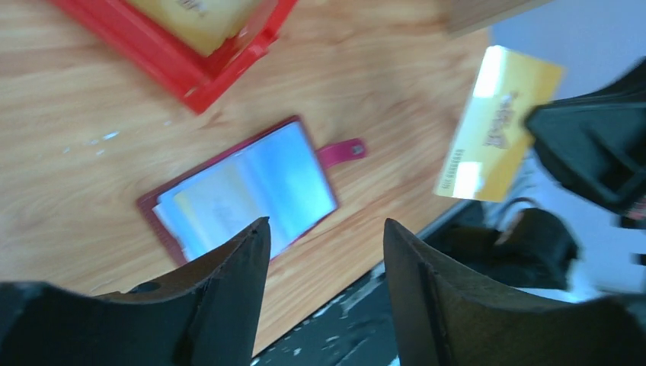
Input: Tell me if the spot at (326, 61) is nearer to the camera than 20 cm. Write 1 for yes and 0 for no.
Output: 0
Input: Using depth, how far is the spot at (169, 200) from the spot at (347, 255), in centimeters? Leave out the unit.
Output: 19.1
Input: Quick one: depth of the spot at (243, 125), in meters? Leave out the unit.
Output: 0.284
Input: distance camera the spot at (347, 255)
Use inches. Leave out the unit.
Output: 14.0
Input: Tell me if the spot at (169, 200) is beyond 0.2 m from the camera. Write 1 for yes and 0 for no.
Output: 1
